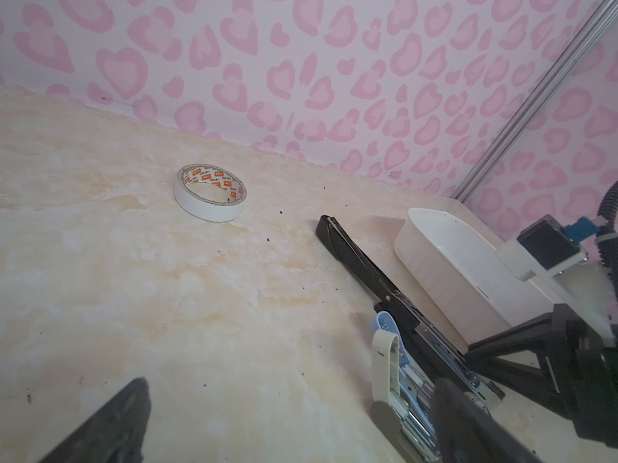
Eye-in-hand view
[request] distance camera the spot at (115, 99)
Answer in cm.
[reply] 46.8 cm, roughly.
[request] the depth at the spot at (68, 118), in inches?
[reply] About 15.3 in.
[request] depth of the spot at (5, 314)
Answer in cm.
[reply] 19.3 cm from the camera.
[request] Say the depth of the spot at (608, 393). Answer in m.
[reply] About 0.217 m.
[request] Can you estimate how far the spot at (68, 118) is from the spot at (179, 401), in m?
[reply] About 0.406 m, straight-line.
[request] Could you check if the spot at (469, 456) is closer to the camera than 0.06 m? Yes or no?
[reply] no
